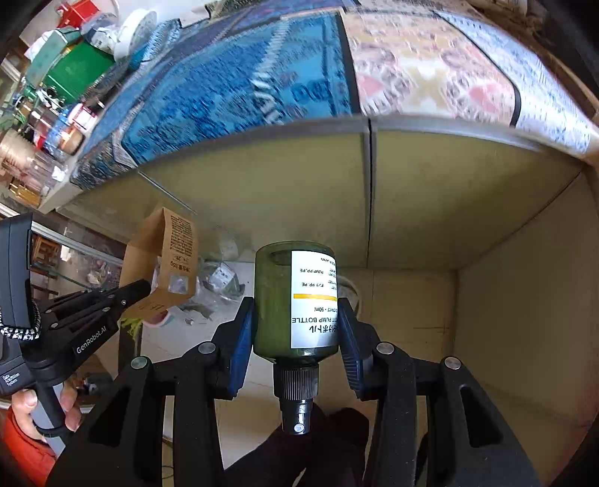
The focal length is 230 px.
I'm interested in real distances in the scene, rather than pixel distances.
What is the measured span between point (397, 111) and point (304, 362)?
0.545 ft

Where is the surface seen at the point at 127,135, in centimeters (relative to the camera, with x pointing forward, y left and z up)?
(18.8, 18.7, 12.7)

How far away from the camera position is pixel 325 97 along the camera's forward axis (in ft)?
0.445

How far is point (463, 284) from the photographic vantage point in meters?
0.586

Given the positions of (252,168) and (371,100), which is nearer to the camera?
(371,100)

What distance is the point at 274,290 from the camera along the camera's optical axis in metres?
0.102

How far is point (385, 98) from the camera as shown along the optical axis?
123 millimetres

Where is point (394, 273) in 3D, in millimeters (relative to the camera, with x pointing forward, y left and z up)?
(740, -348, -88)

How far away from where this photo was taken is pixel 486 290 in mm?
425

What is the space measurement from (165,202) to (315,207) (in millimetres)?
286

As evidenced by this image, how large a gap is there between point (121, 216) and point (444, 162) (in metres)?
0.689

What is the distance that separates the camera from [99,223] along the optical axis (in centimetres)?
57.2

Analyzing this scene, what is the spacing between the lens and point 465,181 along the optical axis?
0.691ft

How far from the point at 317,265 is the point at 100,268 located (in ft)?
4.488

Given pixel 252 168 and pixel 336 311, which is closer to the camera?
pixel 336 311

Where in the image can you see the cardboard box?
(169, 259)

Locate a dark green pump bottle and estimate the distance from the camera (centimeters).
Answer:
(275, 300), 10.0 centimeters

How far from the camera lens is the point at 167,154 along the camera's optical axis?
0.705 feet

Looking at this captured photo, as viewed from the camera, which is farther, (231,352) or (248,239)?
(248,239)
